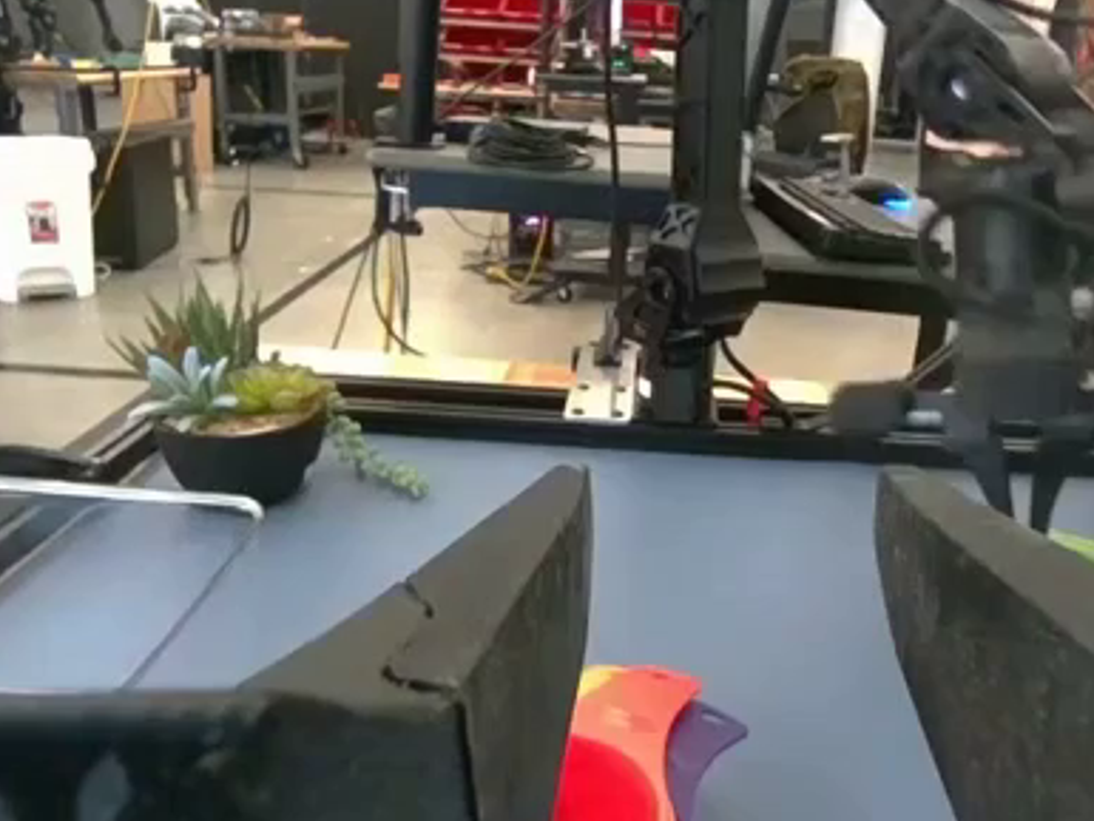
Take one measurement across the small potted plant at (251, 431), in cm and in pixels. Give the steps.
True size: about 9.7 cm
Edges: (193, 487), (315, 372)
Apparent size = sqrt((315 - 193)^2 + (487 - 372)^2) = 168 px
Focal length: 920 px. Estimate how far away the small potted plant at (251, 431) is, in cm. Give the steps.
Depth = focal length * true size / apparent size = 920 * 9.7 / 168 = 53.1 cm
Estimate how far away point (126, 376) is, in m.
2.959
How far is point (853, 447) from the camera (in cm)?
68.7
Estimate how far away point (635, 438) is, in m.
0.686
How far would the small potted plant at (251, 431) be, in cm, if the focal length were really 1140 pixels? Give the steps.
Depth = focal length * true size / apparent size = 1140 * 9.7 / 168 = 65.8 cm
